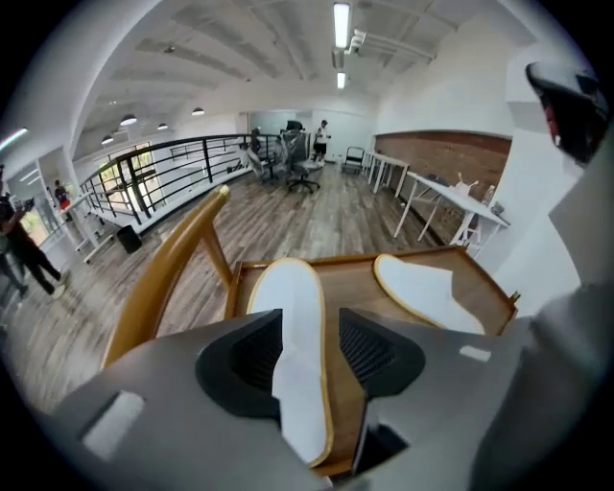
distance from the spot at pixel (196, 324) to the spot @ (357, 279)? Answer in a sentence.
Going straight from the spot at pixel (196, 324) to the spot @ (357, 279) covers 3.2 feet.
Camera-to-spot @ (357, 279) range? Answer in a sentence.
The camera sees the spot @ (357, 279) at a depth of 0.8 feet.
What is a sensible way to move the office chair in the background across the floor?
Hold it by the backrest and roll it gently on its casters.
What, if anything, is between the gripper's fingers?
A long, flat white piece with an orange-yellow edge is between the fingers, though it isn't clear whether they are touching it.
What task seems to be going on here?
Picking up or arranging shoe insoles
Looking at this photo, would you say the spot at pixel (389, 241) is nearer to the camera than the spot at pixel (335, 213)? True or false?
true
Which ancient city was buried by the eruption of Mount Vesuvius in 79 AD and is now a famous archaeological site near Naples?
It was Pompeii, although nearby Herculaneum was buried in the same eruption.
